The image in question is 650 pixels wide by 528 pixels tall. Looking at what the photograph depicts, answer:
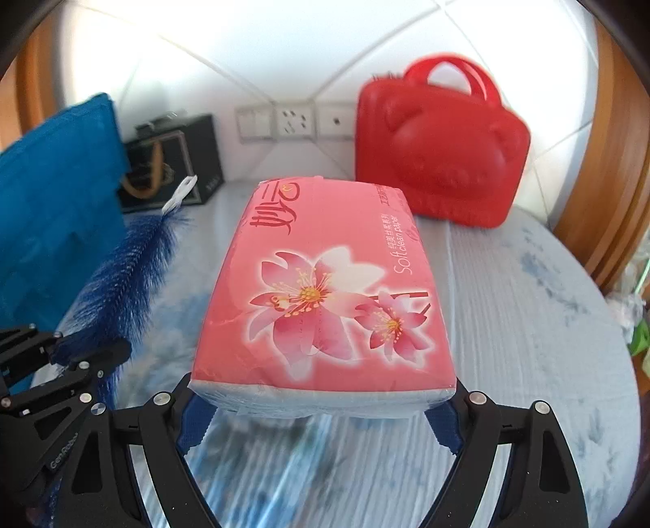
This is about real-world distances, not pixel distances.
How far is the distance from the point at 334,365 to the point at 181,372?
236 millimetres

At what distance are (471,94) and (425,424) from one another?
45.8cm

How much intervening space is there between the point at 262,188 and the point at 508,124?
0.384 m

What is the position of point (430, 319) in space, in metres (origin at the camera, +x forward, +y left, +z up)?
(0.082, -0.038, -0.015)

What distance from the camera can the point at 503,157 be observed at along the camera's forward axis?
0.911 feet

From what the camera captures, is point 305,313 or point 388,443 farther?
point 388,443

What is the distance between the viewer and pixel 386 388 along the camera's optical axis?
6.7 centimetres

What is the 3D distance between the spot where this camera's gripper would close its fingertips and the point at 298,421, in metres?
0.122

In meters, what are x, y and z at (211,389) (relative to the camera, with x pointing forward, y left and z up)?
(0.067, 0.035, -0.035)

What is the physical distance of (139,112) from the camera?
38.5 cm

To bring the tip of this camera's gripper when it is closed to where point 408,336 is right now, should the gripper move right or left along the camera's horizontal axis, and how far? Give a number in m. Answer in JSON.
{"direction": "right", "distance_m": 0.027}

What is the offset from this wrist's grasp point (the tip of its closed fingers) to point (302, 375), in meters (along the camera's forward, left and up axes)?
(-0.061, 0.007, 0.008)

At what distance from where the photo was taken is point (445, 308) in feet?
0.946

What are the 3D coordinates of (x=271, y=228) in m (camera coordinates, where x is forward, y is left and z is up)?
(0.110, 0.023, 0.022)

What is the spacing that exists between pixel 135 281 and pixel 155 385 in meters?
0.124

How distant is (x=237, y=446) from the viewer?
181 millimetres

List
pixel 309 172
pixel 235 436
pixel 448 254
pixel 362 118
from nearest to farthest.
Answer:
pixel 235 436
pixel 362 118
pixel 448 254
pixel 309 172

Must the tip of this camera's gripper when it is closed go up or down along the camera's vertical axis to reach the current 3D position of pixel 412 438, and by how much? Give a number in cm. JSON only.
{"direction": "down", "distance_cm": 11.3}

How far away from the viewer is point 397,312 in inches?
3.29

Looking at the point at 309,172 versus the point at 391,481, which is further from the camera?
the point at 309,172

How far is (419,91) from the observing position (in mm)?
267

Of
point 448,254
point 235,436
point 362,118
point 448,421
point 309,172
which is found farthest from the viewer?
point 309,172

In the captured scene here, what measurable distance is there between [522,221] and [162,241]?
2.272 feet

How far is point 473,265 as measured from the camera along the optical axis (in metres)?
0.343

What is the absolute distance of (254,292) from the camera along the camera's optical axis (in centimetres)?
8.8

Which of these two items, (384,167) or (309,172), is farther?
(309,172)

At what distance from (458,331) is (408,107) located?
0.309 metres
